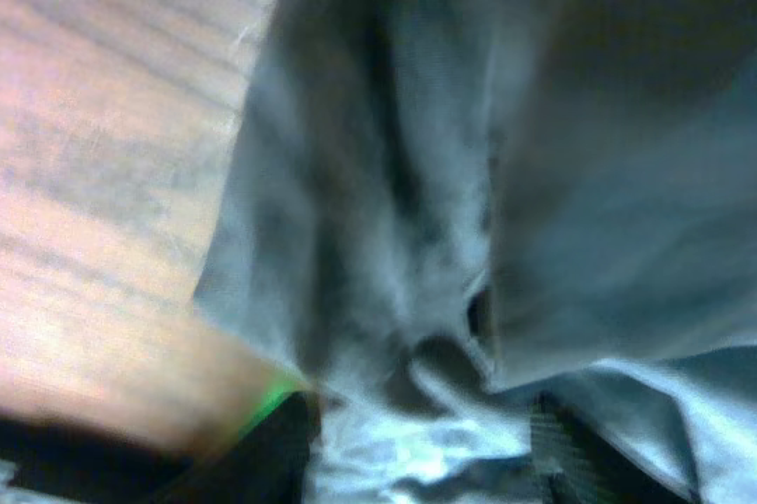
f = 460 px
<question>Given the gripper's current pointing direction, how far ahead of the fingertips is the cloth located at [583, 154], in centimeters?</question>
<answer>About 2.3 cm, forward only.</answer>
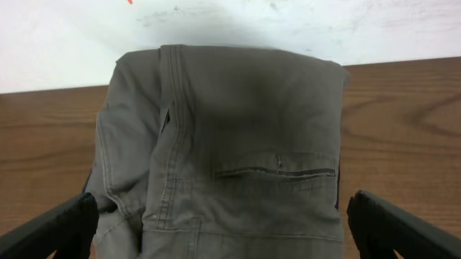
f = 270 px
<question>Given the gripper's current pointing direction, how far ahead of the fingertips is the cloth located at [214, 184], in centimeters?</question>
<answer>About 14.6 cm, forward only.</answer>
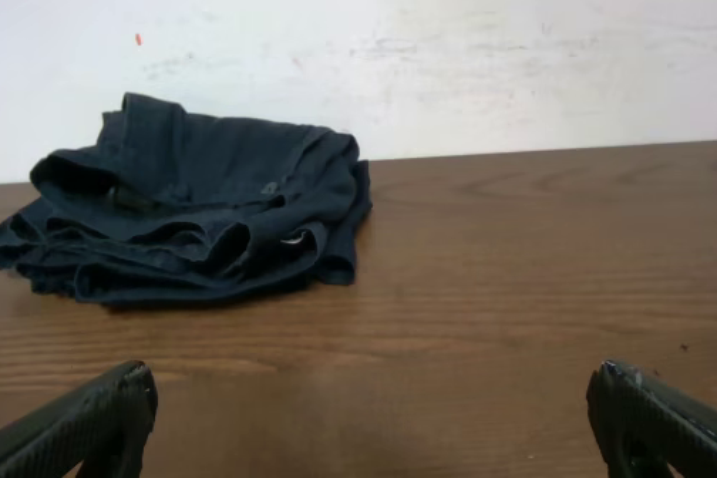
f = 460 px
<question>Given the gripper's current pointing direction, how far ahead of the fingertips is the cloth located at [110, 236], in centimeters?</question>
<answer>About 24.1 cm, forward only.</answer>
